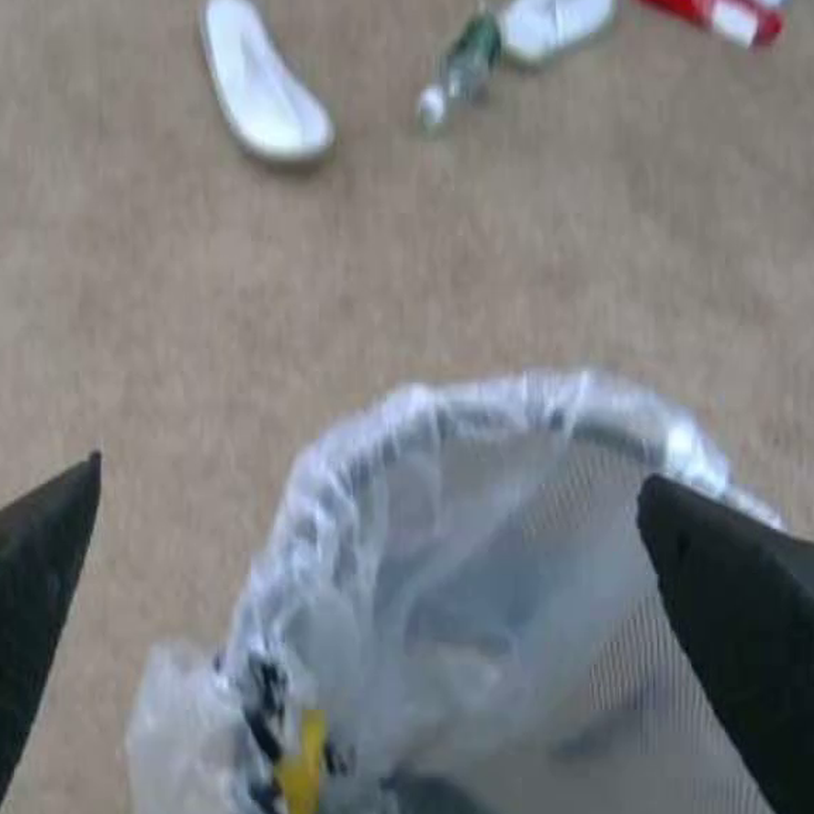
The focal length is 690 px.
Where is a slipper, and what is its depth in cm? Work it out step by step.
Location: (278, 123)
Endpoints: (221, 105), (284, 63)
Size in pixels = sqrt((284 - 221)^2 + (105 - 63)^2) = 76 px
True size ≈ 8.5 cm
Depth = focal length * true size / size in pixels = 690 * 8.5 / 76 = 77.2 cm
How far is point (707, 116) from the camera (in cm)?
91.2
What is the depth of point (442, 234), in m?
0.719
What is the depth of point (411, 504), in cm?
26.1
